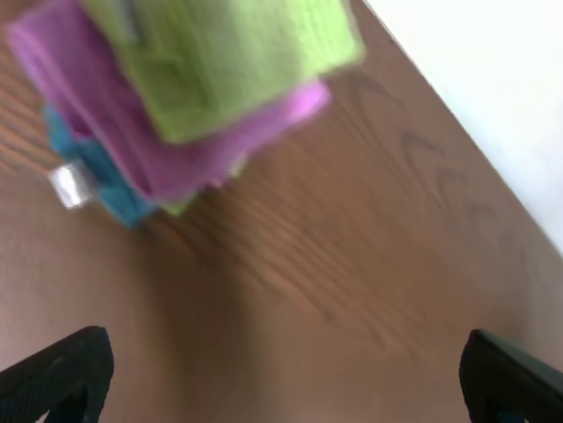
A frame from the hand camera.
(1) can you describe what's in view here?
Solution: a messy stack of folded cloths in green, purple and blue sits on a brown wood-grain surface toward the upper left. a plain white area fills the upper right corner. two dark gripper fingertips poke in at the bottom corners.
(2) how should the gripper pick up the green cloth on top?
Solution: pinch a loose edge gently and lift slowly
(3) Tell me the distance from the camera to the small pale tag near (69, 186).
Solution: 8.3 in
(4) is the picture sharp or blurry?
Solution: fairly blurry and soft
